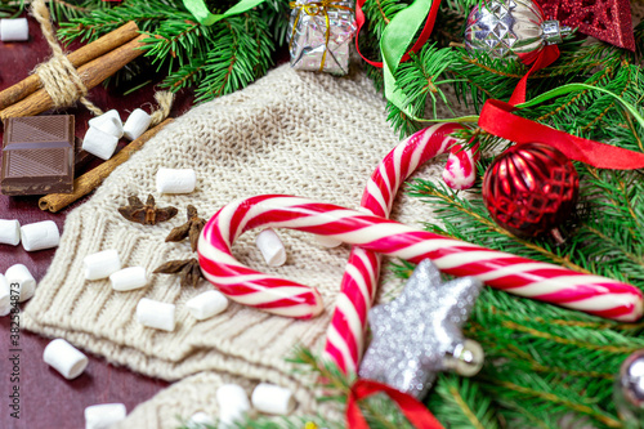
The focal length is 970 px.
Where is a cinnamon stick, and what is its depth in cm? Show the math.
Location: (97, 174)
Endpoints: (40, 209), (171, 120)
Span in pixels = √((171 − 40)² + (209 − 120)²) = 158 px
Physical span ≈ 6.1 cm
Distance from the camera = focal length × physical span ÷ span in pixels = 970 × 6.1 ÷ 158 = 37.4 cm
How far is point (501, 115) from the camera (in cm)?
33.1
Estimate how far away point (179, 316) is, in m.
0.33
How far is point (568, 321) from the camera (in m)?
0.29
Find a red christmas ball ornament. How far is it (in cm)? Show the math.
Location: (531, 188)
Endpoints: (488, 209), (573, 168)
Span in pixels = √((573 − 488)² + (209 − 168)²) = 94 px
Physical span ≈ 3.0 cm
Distance from the camera = focal length × physical span ÷ span in pixels = 970 × 3.0 ÷ 94 = 31.0 cm
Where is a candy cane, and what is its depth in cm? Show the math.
Location: (369, 260)
Endpoints: (332, 361), (430, 126)
Span in pixels = √((430 − 332)² + (361 − 126)²) = 255 px
Physical span ≈ 8.5 cm
Distance from the camera = focal length × physical span ÷ span in pixels = 970 × 8.5 ÷ 255 = 32.3 cm
